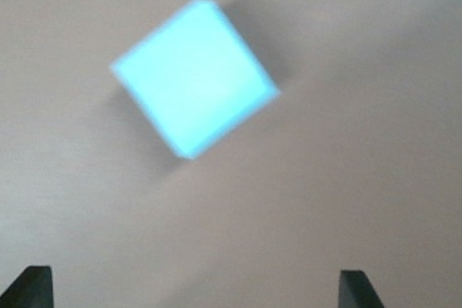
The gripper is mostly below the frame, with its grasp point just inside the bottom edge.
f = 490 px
the light blue block near [191, 74] target offset from fingertips ... left: 1 cm, up: 7 cm and forward: 10 cm
